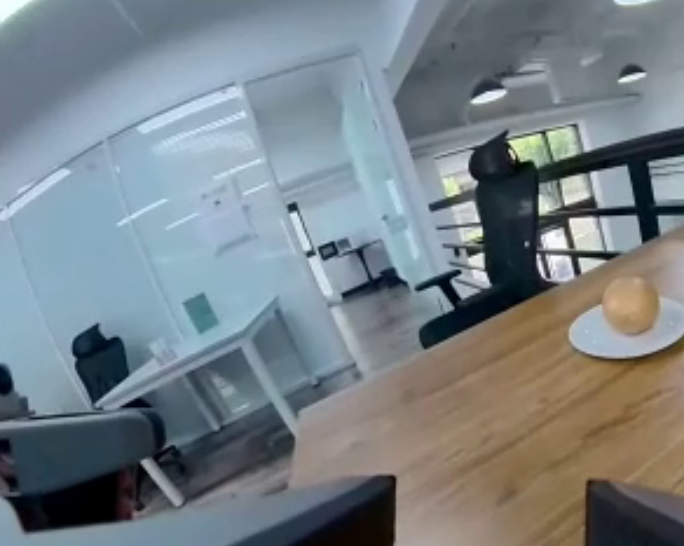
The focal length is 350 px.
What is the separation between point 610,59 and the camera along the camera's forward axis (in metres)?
4.702

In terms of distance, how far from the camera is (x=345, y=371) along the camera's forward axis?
116.03 inches

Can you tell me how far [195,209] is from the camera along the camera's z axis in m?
2.847

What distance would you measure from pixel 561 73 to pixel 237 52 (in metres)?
4.564

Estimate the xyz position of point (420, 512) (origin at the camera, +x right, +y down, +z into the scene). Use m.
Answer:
(0.052, 0.201, 0.259)

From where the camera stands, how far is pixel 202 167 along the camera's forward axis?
2833 mm

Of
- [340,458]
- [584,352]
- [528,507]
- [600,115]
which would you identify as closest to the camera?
[528,507]

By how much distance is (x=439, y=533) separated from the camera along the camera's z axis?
0.228m

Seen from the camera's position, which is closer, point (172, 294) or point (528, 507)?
point (528, 507)

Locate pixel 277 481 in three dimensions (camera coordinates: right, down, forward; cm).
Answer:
(-40.7, 108.4, 181.6)

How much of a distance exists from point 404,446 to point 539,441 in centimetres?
15.3

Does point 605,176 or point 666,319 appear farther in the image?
point 605,176

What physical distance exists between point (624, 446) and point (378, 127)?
2.999 m

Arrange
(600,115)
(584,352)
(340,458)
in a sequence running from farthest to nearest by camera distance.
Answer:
1. (600,115)
2. (340,458)
3. (584,352)

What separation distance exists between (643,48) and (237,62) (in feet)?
20.965

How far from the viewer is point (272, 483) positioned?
1814 mm

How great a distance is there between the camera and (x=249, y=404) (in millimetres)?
2935

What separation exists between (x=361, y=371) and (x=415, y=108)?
4.351 metres

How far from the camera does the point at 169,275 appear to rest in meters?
2.876

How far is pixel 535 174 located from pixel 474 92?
4.171 meters

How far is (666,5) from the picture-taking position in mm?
3312

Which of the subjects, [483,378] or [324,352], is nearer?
[483,378]

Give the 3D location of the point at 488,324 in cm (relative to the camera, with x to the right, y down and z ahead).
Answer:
(24.5, 8.8, 56.7)
